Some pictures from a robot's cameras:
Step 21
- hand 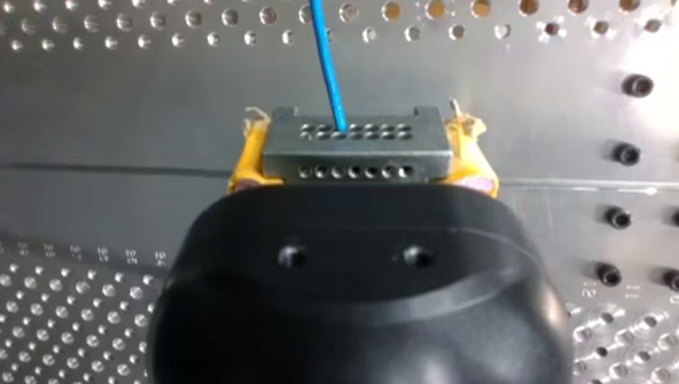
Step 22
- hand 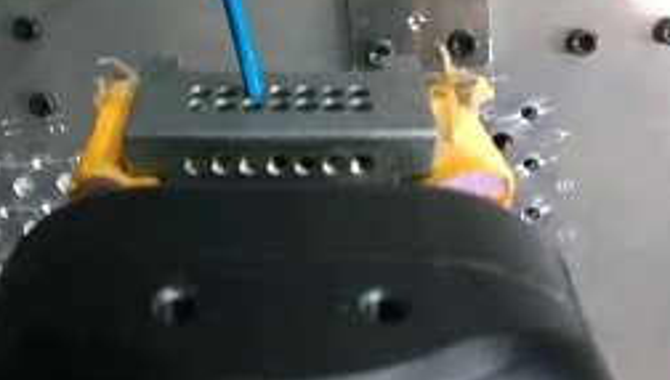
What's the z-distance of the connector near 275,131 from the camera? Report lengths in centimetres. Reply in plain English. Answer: The distance between the camera and the connector near 275,131 comes out to 12.0cm.
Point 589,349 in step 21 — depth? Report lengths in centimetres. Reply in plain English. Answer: The distance from the camera to point 589,349 in step 21 is 25.1cm.
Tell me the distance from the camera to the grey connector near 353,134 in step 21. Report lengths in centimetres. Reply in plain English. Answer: The depth of the grey connector near 353,134 in step 21 is 12.5cm.
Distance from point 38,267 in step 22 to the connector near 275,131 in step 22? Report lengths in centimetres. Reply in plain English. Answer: Going straight from the connector near 275,131 in step 22 to point 38,267 in step 22 covers 4.6cm.
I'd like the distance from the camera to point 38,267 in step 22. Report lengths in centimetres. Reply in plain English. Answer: The picture puts point 38,267 in step 22 at a depth of 8.4cm.
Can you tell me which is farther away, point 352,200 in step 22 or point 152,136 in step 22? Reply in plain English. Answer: Between point 152,136 in step 22 and point 352,200 in step 22, the one that lies farther from the camera is point 152,136 in step 22.
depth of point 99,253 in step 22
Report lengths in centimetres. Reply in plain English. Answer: The scene depth at point 99,253 in step 22 is 8.4cm.
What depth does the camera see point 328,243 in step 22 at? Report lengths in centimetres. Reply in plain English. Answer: Point 328,243 in step 22 is at a depth of 8.7cm.
